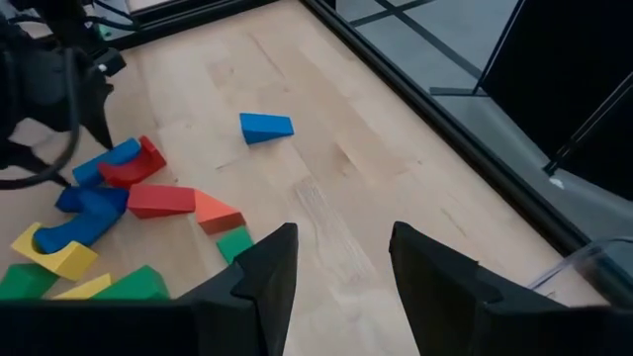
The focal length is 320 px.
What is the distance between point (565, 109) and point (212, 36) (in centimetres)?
131.8

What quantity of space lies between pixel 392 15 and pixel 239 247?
2.18m

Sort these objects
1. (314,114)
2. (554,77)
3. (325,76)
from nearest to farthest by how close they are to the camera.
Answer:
(314,114)
(325,76)
(554,77)

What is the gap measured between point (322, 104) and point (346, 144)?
7.6 centimetres

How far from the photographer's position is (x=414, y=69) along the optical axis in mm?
1753

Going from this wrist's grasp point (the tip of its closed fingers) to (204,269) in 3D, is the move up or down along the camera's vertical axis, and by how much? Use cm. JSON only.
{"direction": "down", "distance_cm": 6.8}

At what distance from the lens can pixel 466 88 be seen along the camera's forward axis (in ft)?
5.39

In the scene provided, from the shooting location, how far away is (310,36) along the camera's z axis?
1.685ft

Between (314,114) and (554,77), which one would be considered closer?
(314,114)

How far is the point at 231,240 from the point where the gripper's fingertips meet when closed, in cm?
21.2

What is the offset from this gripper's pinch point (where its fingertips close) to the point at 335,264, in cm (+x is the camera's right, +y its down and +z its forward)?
(0.5, 6.2, 19.4)

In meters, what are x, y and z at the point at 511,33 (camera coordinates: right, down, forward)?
(0.818, -0.622, 1.353)

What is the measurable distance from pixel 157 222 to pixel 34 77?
16.2 cm

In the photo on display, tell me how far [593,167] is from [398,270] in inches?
59.52

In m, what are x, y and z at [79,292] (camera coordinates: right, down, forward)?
(-0.214, 0.101, 0.283)

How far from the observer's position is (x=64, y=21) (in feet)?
1.50

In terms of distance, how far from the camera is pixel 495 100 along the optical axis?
5.094 ft

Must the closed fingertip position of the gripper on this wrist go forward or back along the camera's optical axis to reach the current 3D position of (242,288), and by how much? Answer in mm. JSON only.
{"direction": "back", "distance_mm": 47}

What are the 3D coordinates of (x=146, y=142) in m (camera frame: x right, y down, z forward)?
(-0.195, -0.041, 0.360)

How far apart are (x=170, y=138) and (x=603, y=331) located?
0.43 metres

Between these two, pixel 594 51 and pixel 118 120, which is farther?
pixel 594 51

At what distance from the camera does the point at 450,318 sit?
6.9 cm

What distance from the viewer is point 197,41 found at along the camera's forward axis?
0.52 m

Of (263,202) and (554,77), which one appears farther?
(554,77)

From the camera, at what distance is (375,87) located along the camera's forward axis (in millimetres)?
438

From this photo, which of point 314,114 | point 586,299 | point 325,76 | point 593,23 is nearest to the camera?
point 586,299

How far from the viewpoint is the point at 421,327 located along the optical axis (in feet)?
0.27
